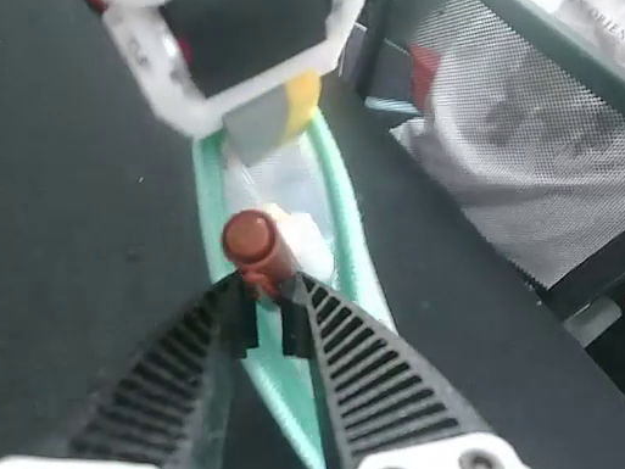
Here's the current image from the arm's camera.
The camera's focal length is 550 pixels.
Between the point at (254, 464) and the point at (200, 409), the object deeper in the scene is the point at (254, 464).
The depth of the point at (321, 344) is eleven centimetres.
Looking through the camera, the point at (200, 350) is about ten centimetres away.
